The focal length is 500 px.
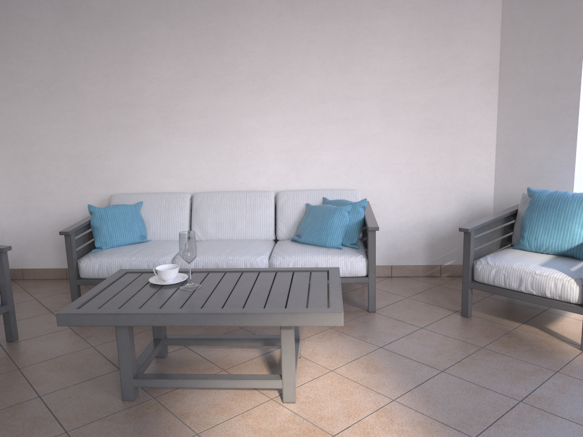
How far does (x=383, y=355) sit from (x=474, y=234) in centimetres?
102

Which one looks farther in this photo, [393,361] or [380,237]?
[380,237]

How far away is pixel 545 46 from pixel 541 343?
2.10 metres

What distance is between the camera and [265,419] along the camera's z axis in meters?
2.20

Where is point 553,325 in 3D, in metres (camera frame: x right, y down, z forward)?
(1.62, 0.66, 3.12)

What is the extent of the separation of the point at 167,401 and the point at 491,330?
76.4 inches

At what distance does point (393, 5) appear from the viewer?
151 inches

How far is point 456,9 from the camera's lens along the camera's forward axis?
12.5ft

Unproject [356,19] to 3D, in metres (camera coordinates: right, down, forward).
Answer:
(0.50, -1.52, 3.86)

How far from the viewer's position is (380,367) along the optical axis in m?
2.64

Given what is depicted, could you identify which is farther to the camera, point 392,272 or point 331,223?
point 392,272

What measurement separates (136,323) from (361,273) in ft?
5.42

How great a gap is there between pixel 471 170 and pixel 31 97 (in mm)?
3622

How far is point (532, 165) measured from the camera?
12.4 ft

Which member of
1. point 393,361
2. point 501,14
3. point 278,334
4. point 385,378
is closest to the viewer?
point 385,378

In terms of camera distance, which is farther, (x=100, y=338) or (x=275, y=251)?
(x=275, y=251)

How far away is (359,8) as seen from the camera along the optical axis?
385 centimetres

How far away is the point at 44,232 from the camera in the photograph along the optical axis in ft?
14.2

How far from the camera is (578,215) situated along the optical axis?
120 inches

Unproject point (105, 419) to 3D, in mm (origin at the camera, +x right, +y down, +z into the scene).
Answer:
(-827, 891, 2240)

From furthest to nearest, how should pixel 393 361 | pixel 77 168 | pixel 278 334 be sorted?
pixel 77 168 → pixel 278 334 → pixel 393 361

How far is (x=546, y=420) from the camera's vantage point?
2137 mm

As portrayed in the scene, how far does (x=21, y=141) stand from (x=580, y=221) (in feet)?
13.8
